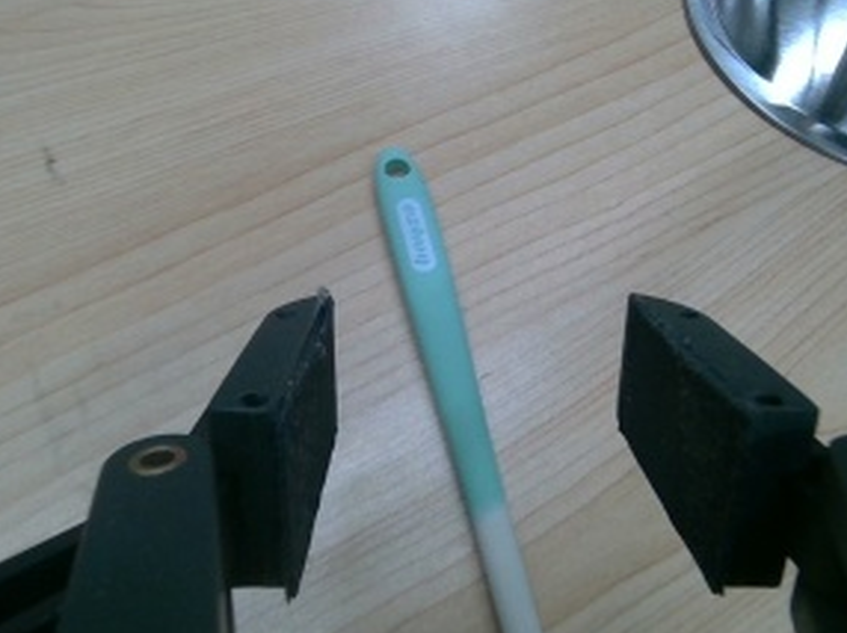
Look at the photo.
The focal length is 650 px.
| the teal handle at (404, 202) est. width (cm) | 1.3 |
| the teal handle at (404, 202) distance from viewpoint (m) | 0.185 |
